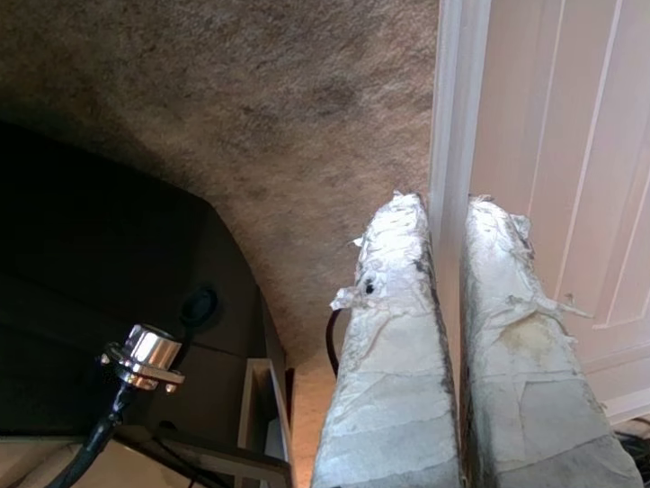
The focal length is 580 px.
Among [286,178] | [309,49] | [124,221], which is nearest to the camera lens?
[309,49]

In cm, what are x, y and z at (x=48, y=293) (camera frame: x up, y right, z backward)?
(-2.7, -14.5, -32.7)

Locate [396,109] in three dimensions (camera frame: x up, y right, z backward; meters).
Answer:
(0.094, 0.051, -0.404)

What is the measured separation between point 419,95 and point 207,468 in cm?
27.9

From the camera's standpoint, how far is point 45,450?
300mm

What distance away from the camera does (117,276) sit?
371 millimetres

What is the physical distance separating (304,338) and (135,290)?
35.7 centimetres

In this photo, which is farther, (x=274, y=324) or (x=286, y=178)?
(x=274, y=324)

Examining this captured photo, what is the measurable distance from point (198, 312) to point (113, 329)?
0.155 feet

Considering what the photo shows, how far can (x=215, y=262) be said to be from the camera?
1.472 ft

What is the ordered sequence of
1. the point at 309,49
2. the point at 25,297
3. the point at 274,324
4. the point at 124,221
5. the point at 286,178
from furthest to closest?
the point at 274,324 > the point at 286,178 > the point at 124,221 > the point at 309,49 > the point at 25,297

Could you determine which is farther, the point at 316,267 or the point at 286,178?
the point at 316,267

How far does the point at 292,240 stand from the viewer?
21.25 inches

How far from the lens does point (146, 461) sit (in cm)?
33.3

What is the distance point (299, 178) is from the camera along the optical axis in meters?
0.47

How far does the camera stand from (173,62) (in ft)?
1.26

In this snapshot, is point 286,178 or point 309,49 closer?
point 309,49

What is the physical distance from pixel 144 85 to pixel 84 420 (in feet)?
0.70

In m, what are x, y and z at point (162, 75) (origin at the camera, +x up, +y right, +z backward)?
(0.110, -0.104, -0.393)

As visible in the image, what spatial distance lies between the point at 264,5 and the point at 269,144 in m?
0.11

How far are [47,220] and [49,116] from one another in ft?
0.30

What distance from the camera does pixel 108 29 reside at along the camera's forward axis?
1.204 feet

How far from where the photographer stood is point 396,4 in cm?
33.9
